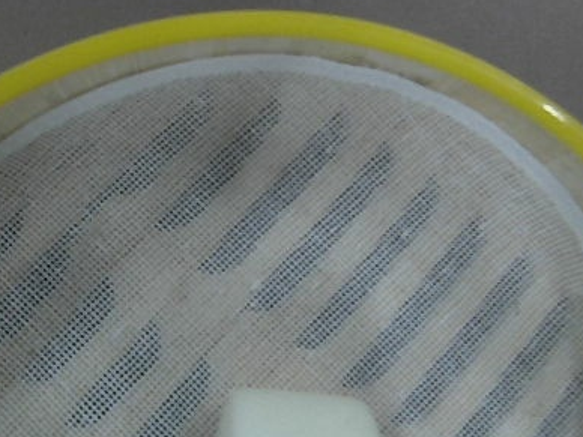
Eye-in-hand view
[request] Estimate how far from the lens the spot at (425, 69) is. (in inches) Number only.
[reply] 6
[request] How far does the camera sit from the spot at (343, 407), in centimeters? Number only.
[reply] 15
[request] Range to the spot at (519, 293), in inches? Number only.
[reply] 7
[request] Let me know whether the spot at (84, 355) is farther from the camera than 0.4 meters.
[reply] no
